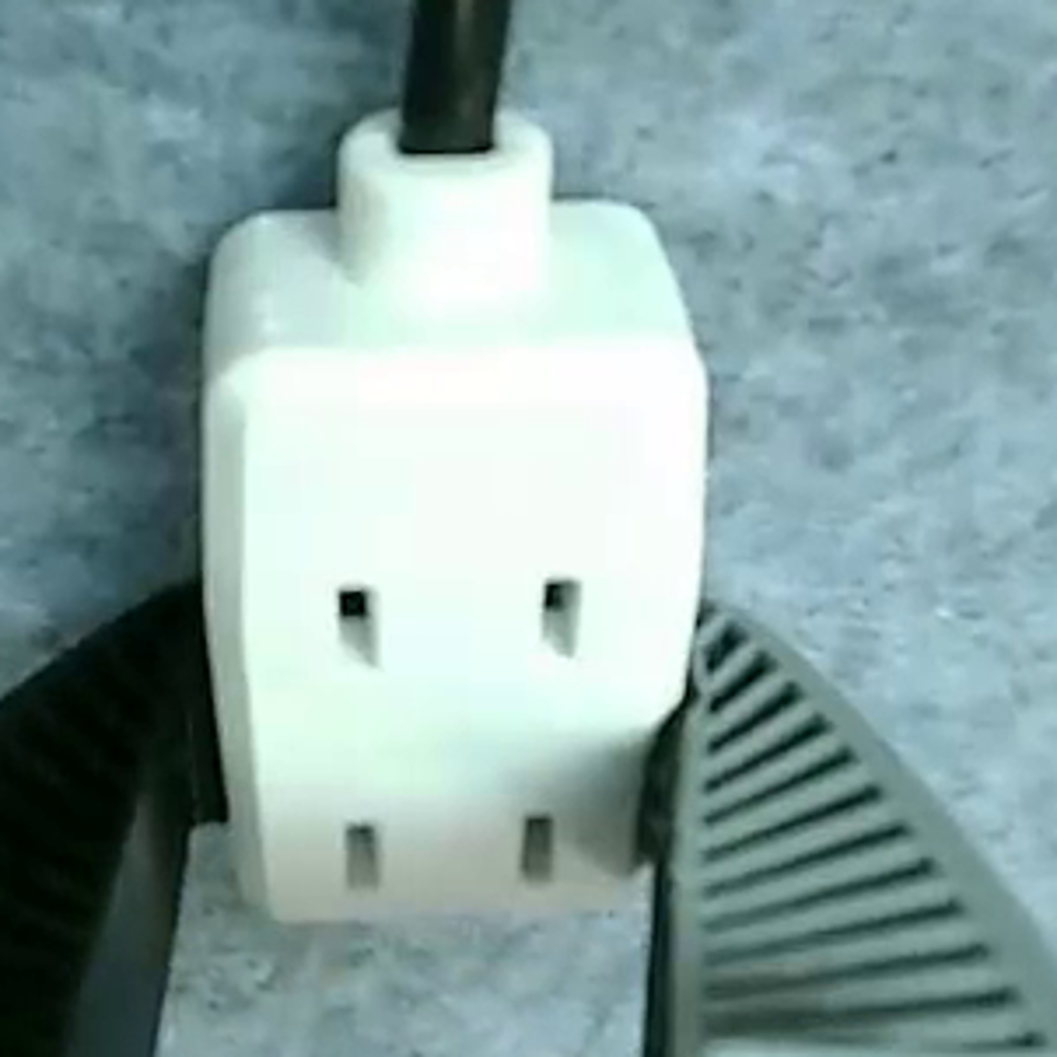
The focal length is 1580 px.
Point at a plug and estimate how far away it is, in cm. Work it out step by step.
Position in the image: (456, 393)
Edges: (204, 518), (701, 518)
Span in pixels = 701 − 204 = 497 px
Physical span ≈ 3.2 cm
Distance from the camera = focal length × physical span / span in pixels = 1580 × 3.2 / 497 = 10.2 cm
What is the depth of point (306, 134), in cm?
11.0
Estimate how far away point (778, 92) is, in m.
0.109
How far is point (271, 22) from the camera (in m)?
0.105
